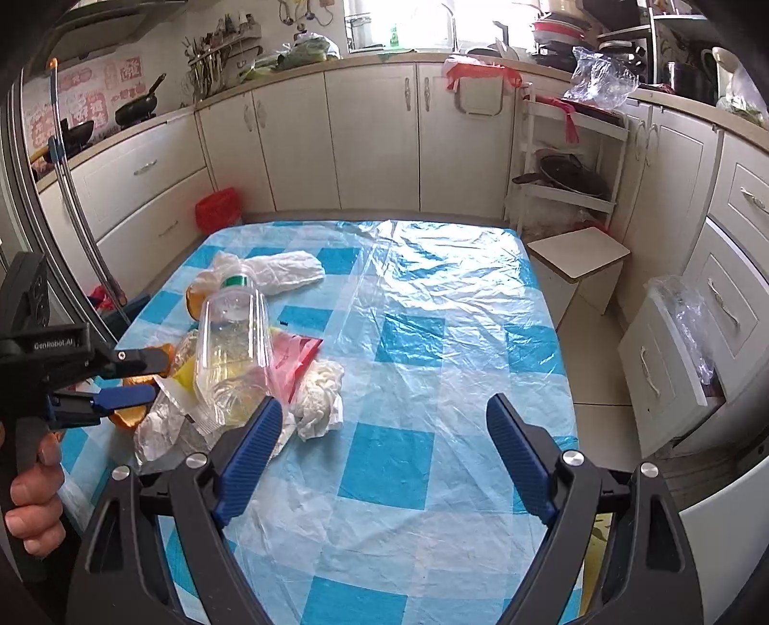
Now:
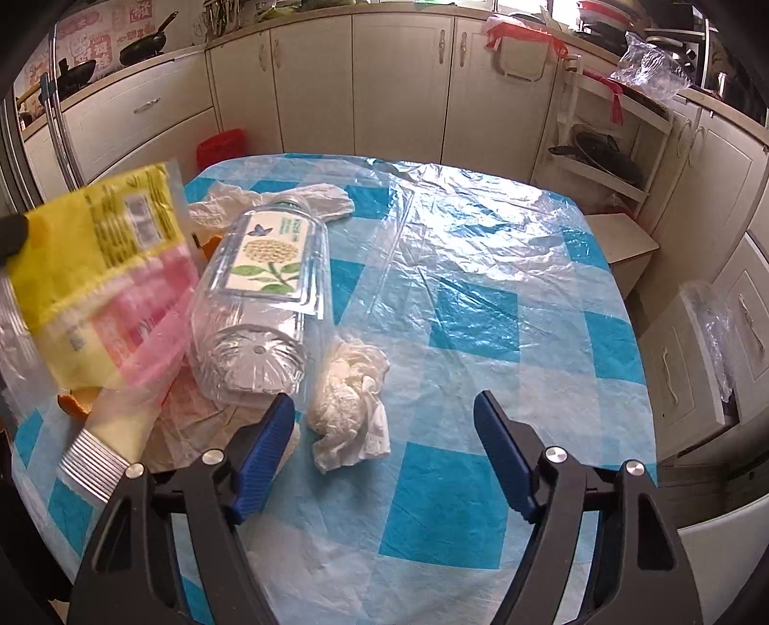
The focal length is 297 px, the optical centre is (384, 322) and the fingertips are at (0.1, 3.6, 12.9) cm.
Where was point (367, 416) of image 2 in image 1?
[329, 402]
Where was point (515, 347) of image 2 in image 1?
[439, 356]
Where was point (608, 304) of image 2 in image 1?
[529, 314]
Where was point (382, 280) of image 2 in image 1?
[344, 319]
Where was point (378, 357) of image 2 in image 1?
[337, 368]
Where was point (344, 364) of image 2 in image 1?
[315, 374]
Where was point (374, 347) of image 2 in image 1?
[334, 362]
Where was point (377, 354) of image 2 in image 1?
[335, 366]
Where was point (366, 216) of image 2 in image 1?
[335, 273]
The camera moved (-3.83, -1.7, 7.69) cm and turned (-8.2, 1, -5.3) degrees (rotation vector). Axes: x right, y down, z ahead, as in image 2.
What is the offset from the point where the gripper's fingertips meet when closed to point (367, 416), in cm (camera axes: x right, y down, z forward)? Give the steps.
Same point in image 1: (329, 402)
Lens distortion: small
With the camera's turn undone = (329, 402) rotated by (8.2, -1, 5.3) degrees = (320, 353)
Shift in y = 353 - 416 = -63 px
Pixels from centre = 353 - 322 = 31 px
Depth = (focal length * move down - pixels from centre * move ahead) / shift = (297 * (-1.7) - 31 * 7.69) / (-63) = (-504.9 - 238.39) / (-63) = -743.29 / (-63) = 11.8 cm
Right of the camera ~ -0.7 cm
Down from the camera ~ 3.9 cm
Offset = (right, down, depth) - fingertips = (-0.7, 3.9, 11.8) - (0.1, 3.6, 12.9) = (-0.8, 0.3, -1.1) cm
Between the fingers? yes
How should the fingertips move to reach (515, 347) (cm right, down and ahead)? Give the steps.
Same point in image 1: (439, 356)
Lens distortion: too large to triangulate
Estimated depth ~ 16.3 cm
Right of the camera ~ 7.8 cm
Down from the camera ~ 1.5 cm
Offset = (right, down, depth) - fingertips = (7.8, 1.5, 16.3) - (0.1, 3.6, 12.9) = (7.7, -2.1, 3.4) cm
Between the fingers? no
